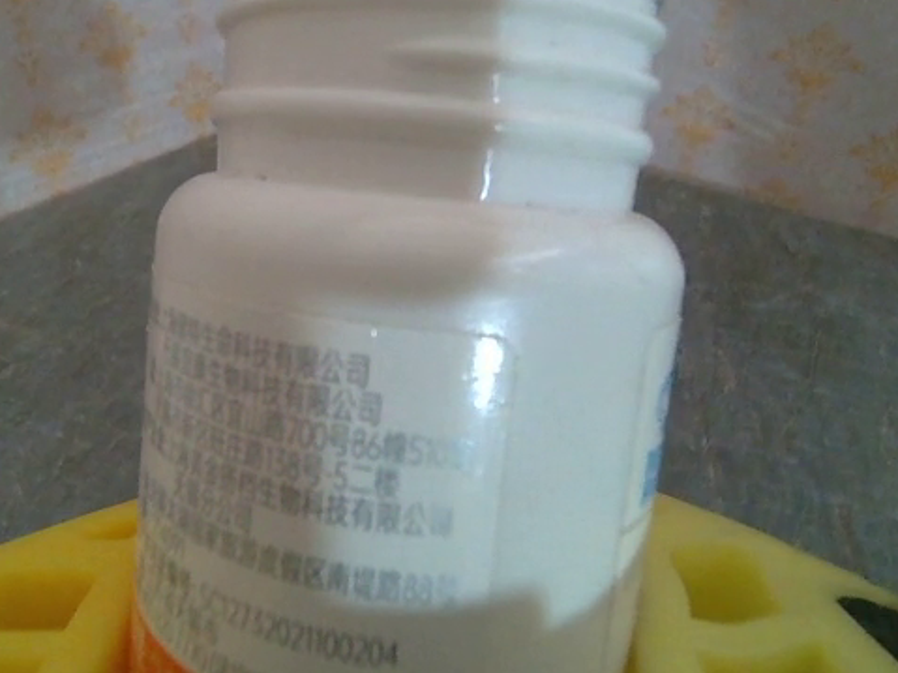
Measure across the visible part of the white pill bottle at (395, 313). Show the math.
True size ≈ 4.2 cm
Opposite edges: (154, 300), (676, 329)
Size in pixels = √((676 − 154)² + (329 − 300)²) = 523 px
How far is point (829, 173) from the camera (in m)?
0.570
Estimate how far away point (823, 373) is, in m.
0.377
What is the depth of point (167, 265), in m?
0.061
